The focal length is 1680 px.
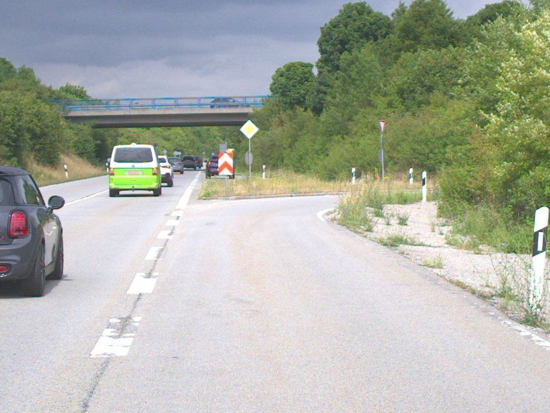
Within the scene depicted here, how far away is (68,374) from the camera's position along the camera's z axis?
1133 cm

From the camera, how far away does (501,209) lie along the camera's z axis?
38044 mm

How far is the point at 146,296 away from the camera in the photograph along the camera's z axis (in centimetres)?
1751

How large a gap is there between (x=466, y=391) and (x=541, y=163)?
23.9 metres

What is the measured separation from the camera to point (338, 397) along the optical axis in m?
10.3

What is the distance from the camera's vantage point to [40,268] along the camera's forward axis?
55.3ft

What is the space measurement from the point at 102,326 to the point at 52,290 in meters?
3.70

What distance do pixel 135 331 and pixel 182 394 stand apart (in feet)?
12.2

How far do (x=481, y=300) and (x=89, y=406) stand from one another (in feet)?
25.2

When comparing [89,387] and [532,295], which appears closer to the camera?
[89,387]

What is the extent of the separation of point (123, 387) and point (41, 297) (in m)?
6.52

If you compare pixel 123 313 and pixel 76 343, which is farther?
pixel 123 313

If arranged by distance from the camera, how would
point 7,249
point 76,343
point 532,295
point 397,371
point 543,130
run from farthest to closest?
point 543,130 → point 532,295 → point 7,249 → point 76,343 → point 397,371

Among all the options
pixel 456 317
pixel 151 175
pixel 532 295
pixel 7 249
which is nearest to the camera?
pixel 456 317

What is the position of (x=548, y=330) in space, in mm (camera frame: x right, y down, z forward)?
(2314, 1039, 14255)

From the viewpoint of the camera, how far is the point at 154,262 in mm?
22529

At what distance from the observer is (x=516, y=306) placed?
55.0ft

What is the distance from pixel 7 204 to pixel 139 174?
1769 inches

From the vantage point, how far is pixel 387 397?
10.4 meters

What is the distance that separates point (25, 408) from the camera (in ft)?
32.6

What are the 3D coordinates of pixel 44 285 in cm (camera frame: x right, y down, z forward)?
(-231, 79, 1689)

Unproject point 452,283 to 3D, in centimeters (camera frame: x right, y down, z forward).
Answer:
(201, 86, 1907)
